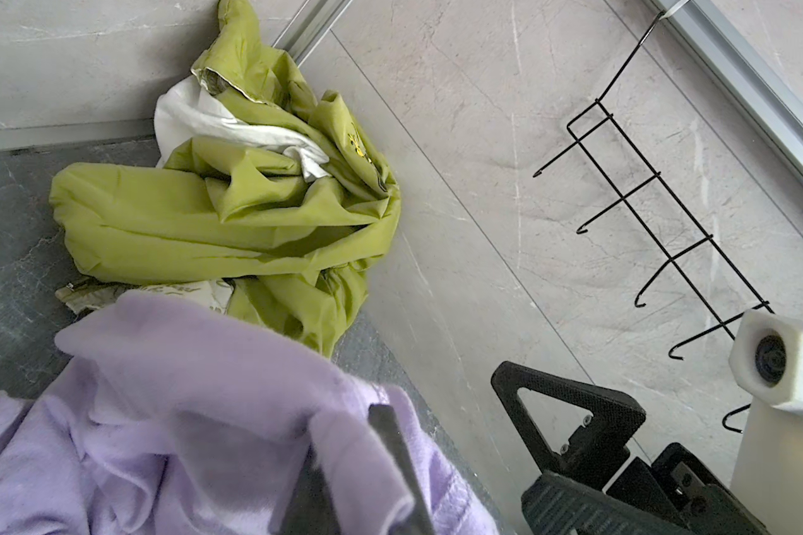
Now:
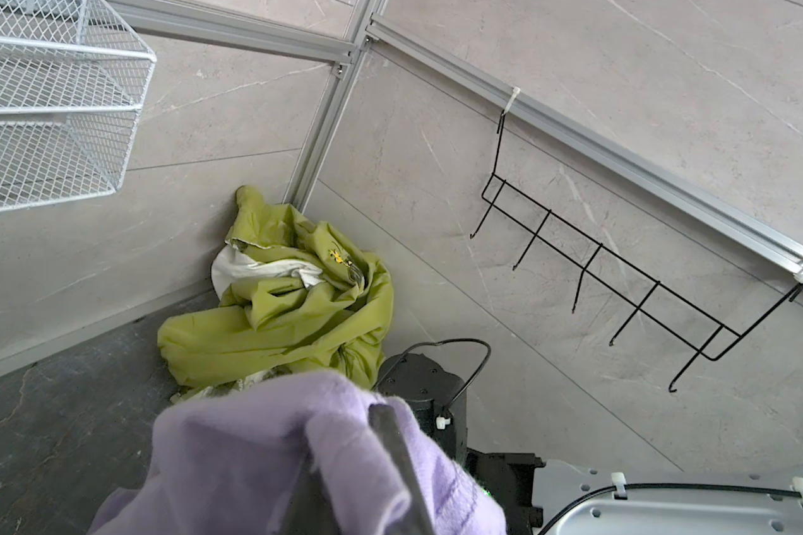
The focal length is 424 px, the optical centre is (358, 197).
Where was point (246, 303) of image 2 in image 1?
[213, 174]
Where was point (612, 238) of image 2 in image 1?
[720, 231]
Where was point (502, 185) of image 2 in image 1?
[603, 120]
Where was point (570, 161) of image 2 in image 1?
[713, 116]
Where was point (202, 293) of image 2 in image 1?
[133, 139]
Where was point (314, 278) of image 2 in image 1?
[318, 167]
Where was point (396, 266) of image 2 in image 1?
[407, 180]
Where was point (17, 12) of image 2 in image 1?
out of view
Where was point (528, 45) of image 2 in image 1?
out of view
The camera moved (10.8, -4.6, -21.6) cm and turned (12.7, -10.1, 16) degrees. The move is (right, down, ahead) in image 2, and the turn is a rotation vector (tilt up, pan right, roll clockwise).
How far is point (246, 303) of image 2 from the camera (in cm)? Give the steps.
Match in image 1: (213, 174)
Lens distortion: small
Without the rotation = (213, 174) rotated by (-12.7, 10.1, -16) degrees = (302, 297)
Parallax in x = 302 - 246 = 56 px
Pixels from centre = 302 - 358 = -56 px
Depth = (focal length * move right - pixels from centre * move ahead) / parallax = (424 * 10.8 - (-56) * (-21.6)) / 56 = (4579.2 - 1209.6) / 56 = 3369.6 / 56 = 60.2 cm
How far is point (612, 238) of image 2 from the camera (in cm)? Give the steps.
Match in image 1: (720, 231)
Lens distortion: small
Without the rotation = (720, 231) rotated by (-12.7, 10.1, -16) degrees = (890, 206)
Parallax in x = 890 - 612 = 278 px
Pixels from centre = 890 - 358 = 532 px
Depth = (focal length * move right - pixels from centre * move ahead) / parallax = (424 * 10.8 - 532 * (-21.6)) / 278 = (4579.2 - (-11491.2)) / 278 = 16070.4 / 278 = 57.8 cm
